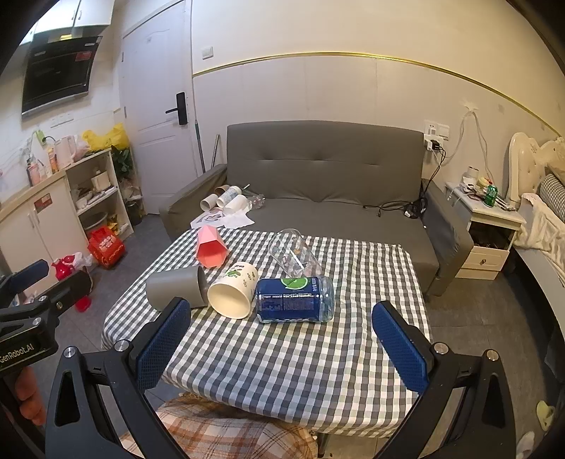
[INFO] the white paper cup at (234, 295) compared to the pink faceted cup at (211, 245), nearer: the white paper cup
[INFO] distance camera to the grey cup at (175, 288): 31.6 centimetres
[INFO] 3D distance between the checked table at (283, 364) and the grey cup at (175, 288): 20.4 centimetres
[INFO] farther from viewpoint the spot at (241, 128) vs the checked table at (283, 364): the spot at (241, 128)
